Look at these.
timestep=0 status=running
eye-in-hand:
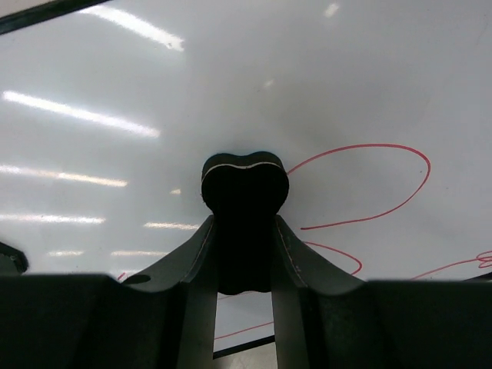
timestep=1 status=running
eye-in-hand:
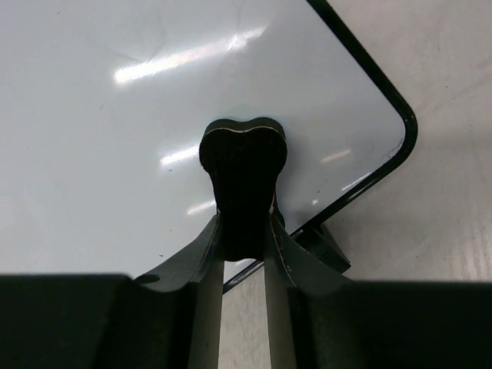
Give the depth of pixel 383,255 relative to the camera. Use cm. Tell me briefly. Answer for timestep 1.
The estimated depth of pixel 383,255 from the camera is 17.0 cm.
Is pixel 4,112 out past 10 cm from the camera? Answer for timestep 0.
Yes.
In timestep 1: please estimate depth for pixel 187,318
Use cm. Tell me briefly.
Pixel 187,318 sits 6.0 cm from the camera.
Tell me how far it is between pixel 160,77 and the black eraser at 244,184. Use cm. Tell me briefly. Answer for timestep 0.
Pixel 160,77 and the black eraser at 244,184 are 6.2 cm apart.
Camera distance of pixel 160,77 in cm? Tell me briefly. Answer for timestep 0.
Looking through the camera, pixel 160,77 is about 13.4 cm away.
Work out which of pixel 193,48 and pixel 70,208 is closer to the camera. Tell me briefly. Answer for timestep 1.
Measured from the camera, the closer of pixel 193,48 and pixel 70,208 is pixel 193,48.
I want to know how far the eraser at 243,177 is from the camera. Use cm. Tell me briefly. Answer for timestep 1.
The estimated depth of the eraser at 243,177 from the camera is 13.4 cm.
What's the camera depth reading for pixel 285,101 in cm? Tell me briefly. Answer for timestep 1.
The range from the camera to pixel 285,101 is 15.2 cm.
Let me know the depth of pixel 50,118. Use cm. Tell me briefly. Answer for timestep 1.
Pixel 50,118 sits 16.7 cm from the camera.
